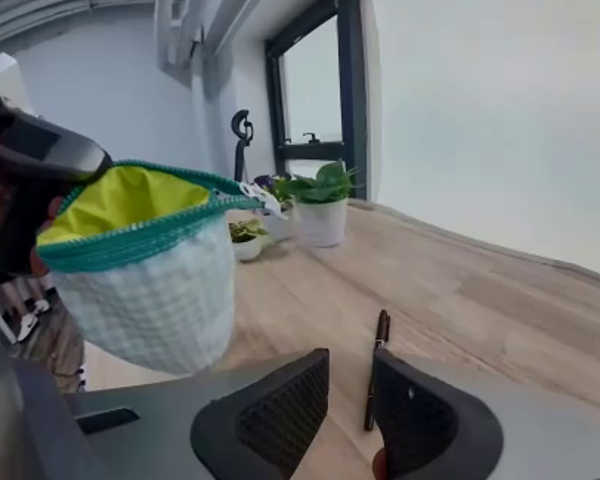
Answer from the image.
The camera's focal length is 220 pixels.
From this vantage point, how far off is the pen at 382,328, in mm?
233mm.
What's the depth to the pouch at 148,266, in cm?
10.4cm.
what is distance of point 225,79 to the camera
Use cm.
164.5cm.
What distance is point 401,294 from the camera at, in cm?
28.7cm.
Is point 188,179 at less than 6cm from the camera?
Nope.
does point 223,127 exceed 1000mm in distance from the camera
Yep.
